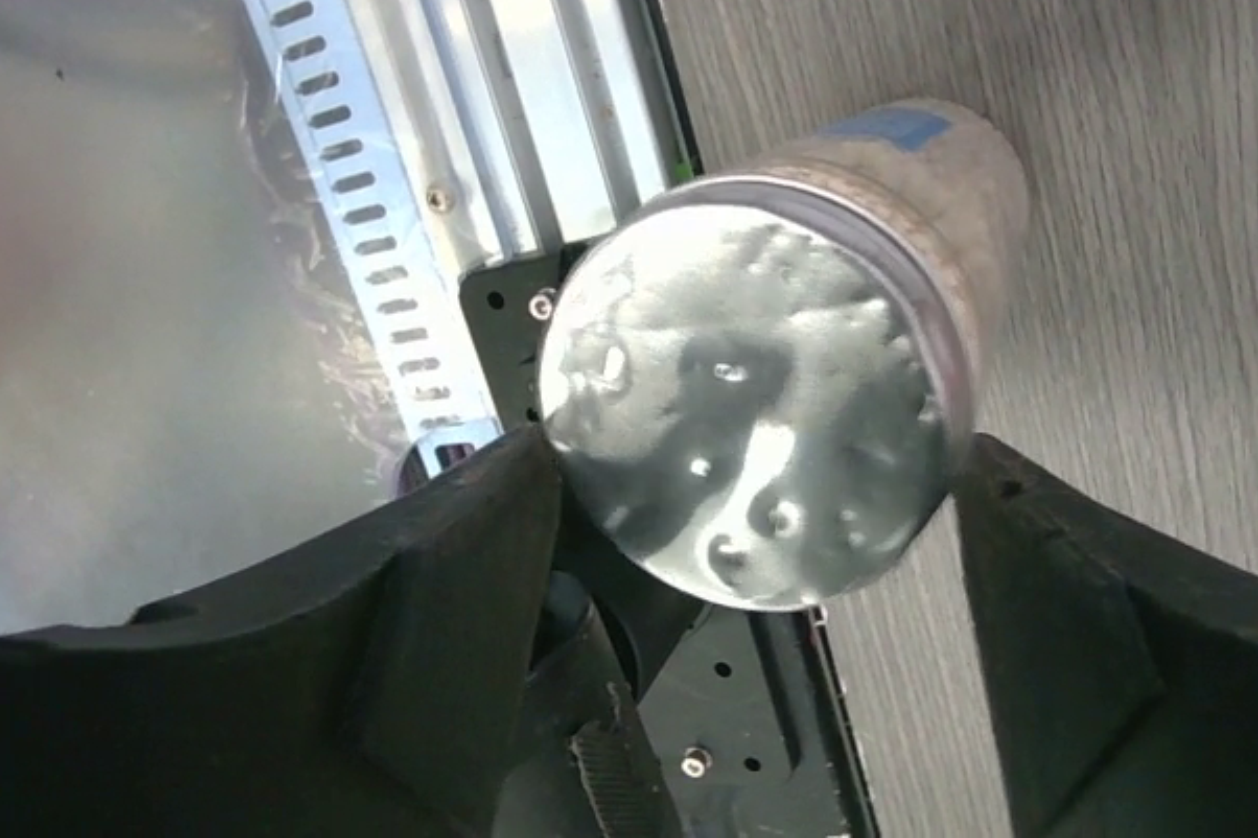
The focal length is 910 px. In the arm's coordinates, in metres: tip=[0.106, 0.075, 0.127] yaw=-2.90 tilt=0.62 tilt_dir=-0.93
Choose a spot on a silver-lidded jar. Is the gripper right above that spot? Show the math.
Silver-lidded jar: pixel (776, 316)
Going straight down, the gripper lands at: (870, 283)
Offset right in the picture ≈ 0.011 m (measured in the arm's xy plane; from this camera angle, the point appears left of the landing spot)
Offset up in the picture ≈ 0.030 m (measured in the arm's xy plane; from this camera angle, the point appears below the landing spot)
Picture right, in the arm's axes = (cos(yaw), sin(yaw)) = (cos(-2.90), sin(-2.90)) = (-0.971, -0.239)
Picture up, in the arm's axes = (-sin(yaw), cos(yaw)) = (0.239, -0.971)
Move = offset right * picture right + offset up * picture up = 0.011 * (-0.971, -0.239) + 0.030 * (0.239, -0.971) = (-0.004, -0.032) m
Goal = tip + move = (0.106, 0.075) + (-0.004, -0.032) = (0.102, 0.043) m
Length of the move = sqrt((-0.004)^2 + (-0.032)^2) = 0.032 m
Lined up (within 0.02 m)? 0.032 >= 0.02, so no
